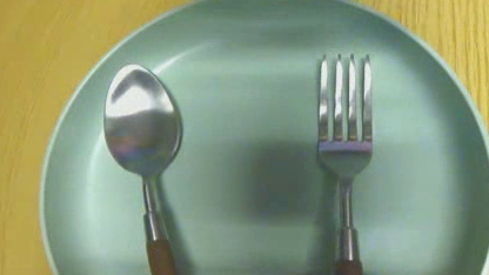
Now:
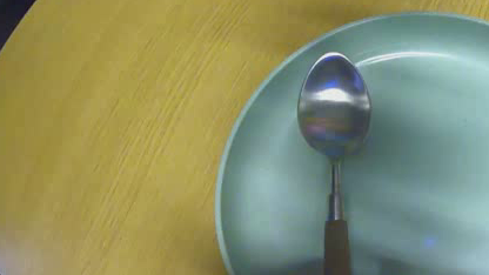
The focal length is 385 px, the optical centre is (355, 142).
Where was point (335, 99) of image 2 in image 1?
[136, 111]
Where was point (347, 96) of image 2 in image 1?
[148, 105]
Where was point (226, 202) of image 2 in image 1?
[56, 243]
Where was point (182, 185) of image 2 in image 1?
[37, 233]
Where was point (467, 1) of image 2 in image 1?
out of view
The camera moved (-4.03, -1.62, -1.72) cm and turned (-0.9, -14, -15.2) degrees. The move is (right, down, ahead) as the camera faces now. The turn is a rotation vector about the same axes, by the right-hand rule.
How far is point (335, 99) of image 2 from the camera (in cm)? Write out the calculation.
Match in image 1: (136, 111)
Lens distortion: too large to triangulate
Estimated depth ≈ 19.5 cm
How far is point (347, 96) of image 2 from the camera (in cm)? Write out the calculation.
Match in image 1: (148, 105)
Lens distortion: too large to triangulate
Estimated depth ≈ 19.7 cm
